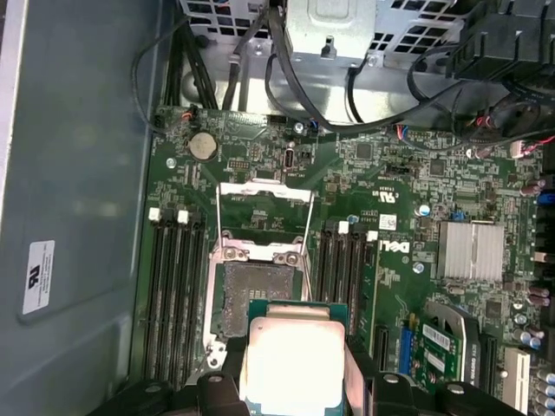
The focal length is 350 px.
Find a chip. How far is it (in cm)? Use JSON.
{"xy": [295, 359], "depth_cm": 14.9}
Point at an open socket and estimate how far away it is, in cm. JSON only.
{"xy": [257, 290], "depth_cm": 25.5}
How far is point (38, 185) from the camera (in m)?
0.143
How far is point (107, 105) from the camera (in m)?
0.195
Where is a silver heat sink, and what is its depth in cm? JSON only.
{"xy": [470, 252], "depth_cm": 25.3}
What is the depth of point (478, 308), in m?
0.262
